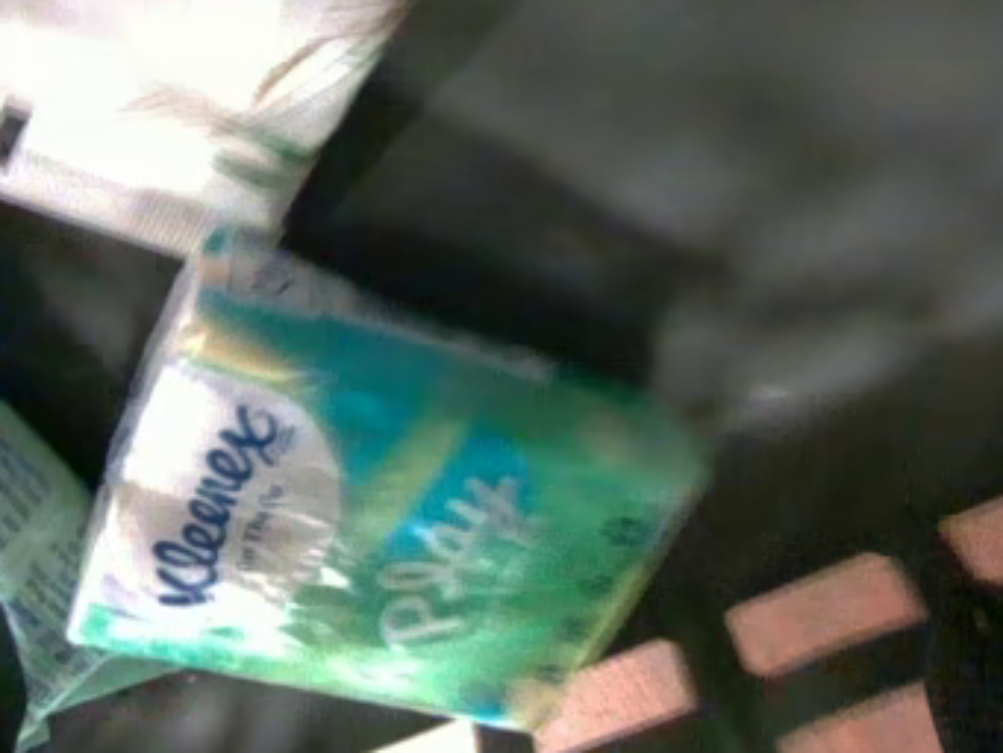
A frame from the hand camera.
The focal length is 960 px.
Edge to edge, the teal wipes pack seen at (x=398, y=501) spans 0.052 metres.
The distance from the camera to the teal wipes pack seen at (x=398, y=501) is 0.122 metres.
